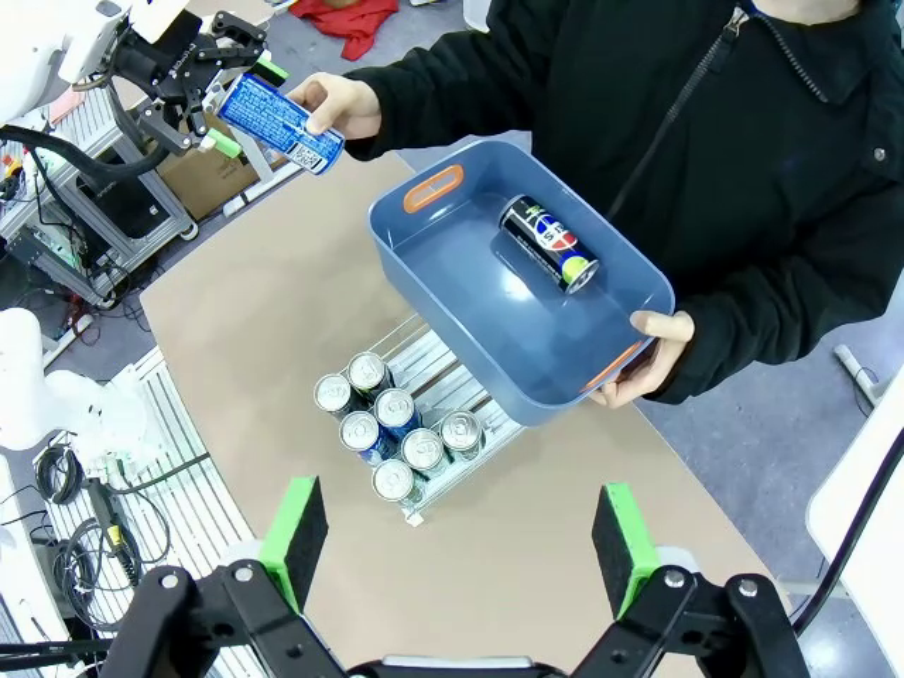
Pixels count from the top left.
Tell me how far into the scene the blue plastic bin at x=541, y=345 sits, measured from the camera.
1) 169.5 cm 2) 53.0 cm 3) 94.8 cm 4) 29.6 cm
2)

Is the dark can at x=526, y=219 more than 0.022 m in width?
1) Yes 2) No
1)

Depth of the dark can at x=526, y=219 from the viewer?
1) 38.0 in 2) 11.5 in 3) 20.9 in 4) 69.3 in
3)

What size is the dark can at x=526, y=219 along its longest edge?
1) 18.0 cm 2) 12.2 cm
2)

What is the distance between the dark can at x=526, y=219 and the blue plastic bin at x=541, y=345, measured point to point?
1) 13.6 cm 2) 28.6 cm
1)

